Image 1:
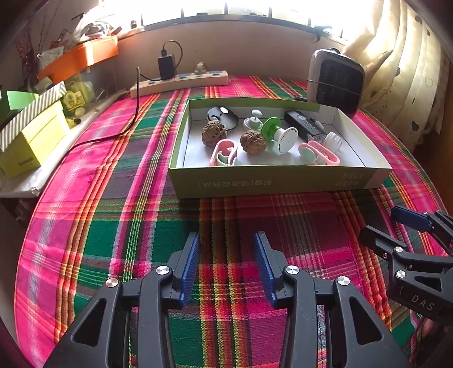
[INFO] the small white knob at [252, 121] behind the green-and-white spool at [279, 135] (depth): 2.6 centimetres
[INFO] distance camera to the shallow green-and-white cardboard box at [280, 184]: 13.9 centimetres
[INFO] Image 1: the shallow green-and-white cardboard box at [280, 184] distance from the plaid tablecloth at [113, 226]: 15.2 centimetres
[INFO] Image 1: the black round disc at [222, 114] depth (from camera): 20.6 centimetres
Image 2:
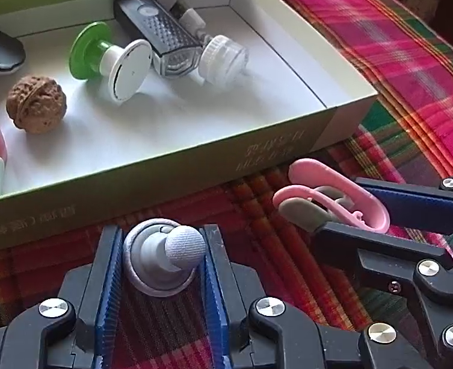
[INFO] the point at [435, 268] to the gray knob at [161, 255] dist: 8.7 centimetres
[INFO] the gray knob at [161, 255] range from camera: 10.6 centimetres
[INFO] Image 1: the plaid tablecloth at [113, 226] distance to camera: 13.2 centimetres
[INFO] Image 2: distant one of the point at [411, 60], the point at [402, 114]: The point at [411, 60]
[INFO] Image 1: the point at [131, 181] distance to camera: 16.6 centimetres
